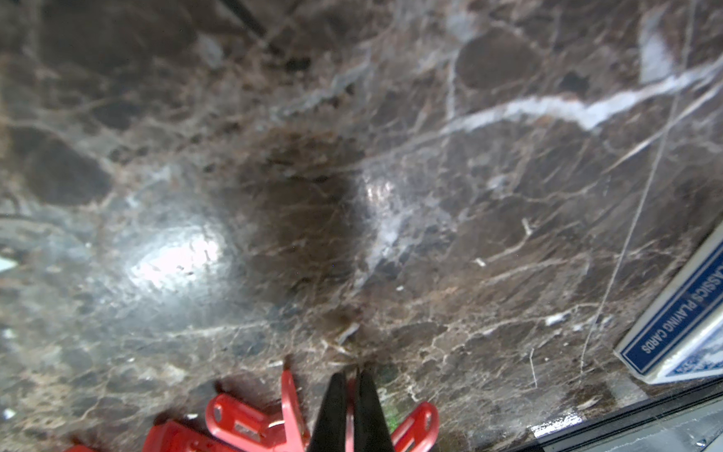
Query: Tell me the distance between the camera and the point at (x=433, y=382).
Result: 5.3 inches.
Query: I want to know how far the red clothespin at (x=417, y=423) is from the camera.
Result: 4.1 inches.
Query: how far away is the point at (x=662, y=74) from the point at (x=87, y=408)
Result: 7.9 inches.
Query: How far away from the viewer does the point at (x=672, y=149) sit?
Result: 3.7 inches.
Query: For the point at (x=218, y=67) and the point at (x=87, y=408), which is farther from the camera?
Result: The point at (x=87, y=408).
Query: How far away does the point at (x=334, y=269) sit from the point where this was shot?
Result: 3.4 inches.
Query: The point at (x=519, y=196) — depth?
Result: 3.5 inches.
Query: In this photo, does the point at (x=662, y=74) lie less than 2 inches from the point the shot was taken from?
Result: Nope.
